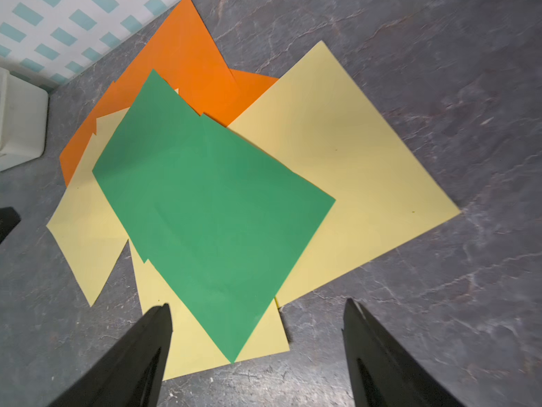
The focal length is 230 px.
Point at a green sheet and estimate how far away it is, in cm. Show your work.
Position in the image: (220, 215)
Endpoints: (156, 268), (246, 141)
Size in pixels = √((246 - 156)² + (268 - 141)²) = 156 px
Real size ≈ 19.2 cm
Distance from the camera = focal length × real size / size in pixels = 230 × 19.2 / 156 = 28.3 cm
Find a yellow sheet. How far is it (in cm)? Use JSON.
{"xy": [314, 123], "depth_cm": 23.3}
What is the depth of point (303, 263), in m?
0.22
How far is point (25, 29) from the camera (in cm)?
41.4
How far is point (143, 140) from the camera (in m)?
0.35
